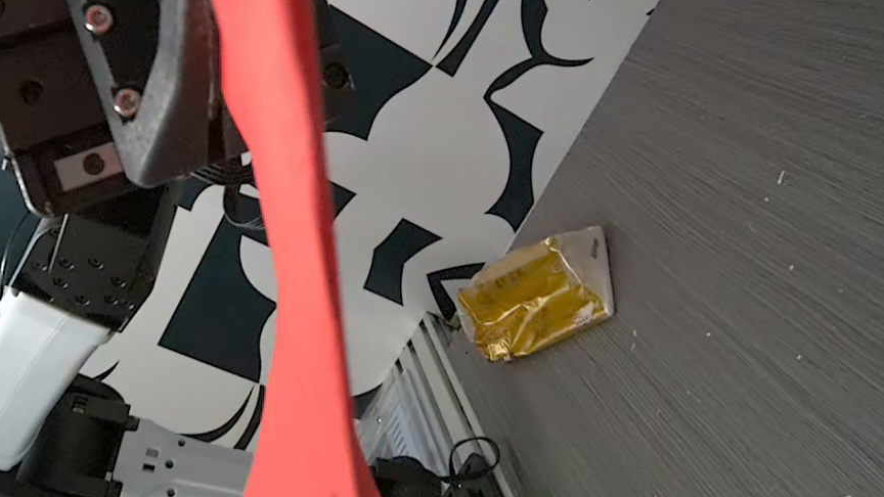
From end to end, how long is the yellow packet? 0.159 meters
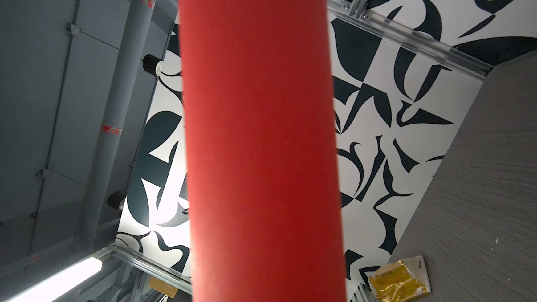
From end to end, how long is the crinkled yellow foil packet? 0.151 meters
